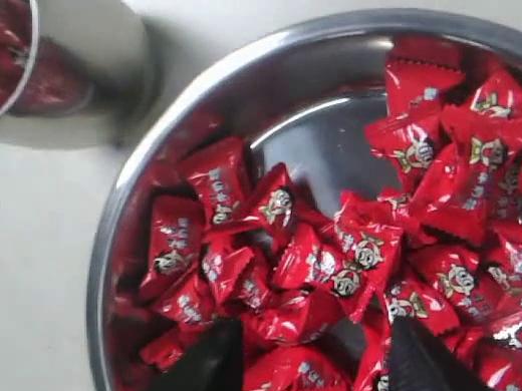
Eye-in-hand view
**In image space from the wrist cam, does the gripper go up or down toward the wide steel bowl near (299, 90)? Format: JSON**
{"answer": "up"}

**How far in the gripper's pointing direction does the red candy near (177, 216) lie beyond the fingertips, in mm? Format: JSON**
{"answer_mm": 101}

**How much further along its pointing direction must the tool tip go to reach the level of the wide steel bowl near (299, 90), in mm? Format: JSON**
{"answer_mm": 106}

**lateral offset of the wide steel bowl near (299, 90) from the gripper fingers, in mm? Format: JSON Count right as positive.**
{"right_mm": -6}

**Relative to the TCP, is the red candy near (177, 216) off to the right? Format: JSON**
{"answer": false}

